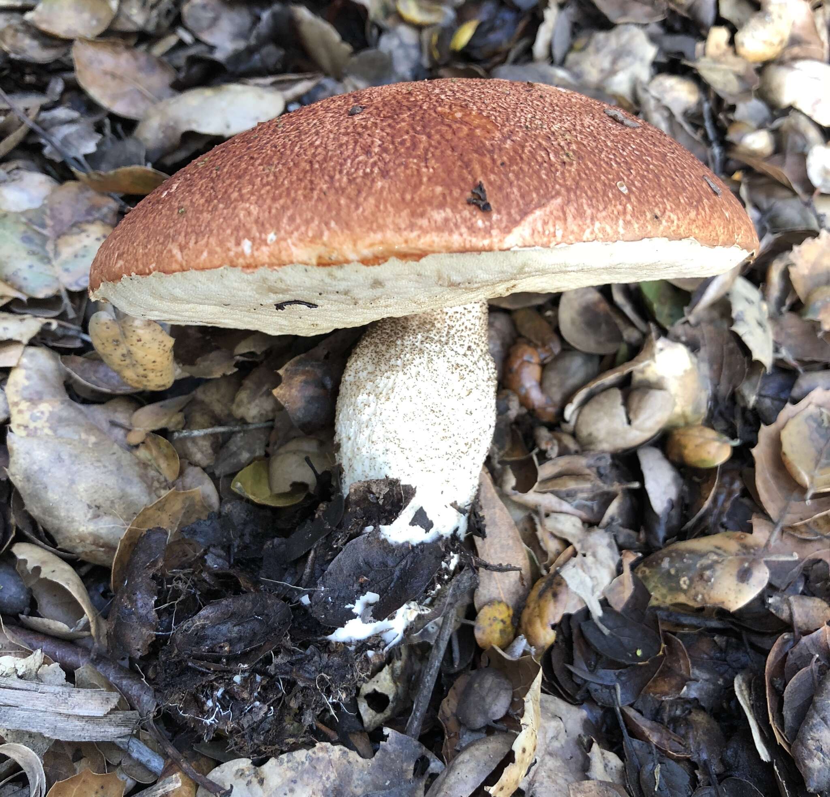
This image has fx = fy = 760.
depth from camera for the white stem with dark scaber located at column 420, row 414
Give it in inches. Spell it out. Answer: Seven inches.
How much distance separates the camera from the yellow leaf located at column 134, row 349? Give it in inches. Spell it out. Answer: Seven inches.
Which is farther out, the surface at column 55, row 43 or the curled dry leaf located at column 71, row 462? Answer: The surface at column 55, row 43.
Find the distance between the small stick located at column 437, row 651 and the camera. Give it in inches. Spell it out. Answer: Seven inches.
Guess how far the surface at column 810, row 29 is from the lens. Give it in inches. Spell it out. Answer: Nine inches.
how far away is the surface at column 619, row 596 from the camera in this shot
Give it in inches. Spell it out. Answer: Seven inches.
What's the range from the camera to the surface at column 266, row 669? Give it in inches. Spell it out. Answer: Seven inches.
